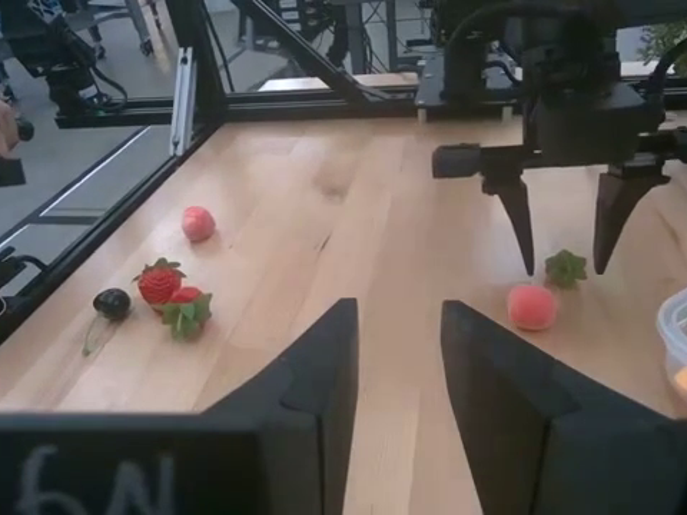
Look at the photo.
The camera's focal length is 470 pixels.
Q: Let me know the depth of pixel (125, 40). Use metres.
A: 5.055 metres
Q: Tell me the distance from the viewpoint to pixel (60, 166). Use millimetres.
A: 3159 millimetres
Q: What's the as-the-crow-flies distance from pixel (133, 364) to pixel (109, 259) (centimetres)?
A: 15.6 centimetres
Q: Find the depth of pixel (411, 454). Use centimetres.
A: 25.2 centimetres
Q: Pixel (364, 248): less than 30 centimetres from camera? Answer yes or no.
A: no
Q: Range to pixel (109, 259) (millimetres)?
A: 447 millimetres
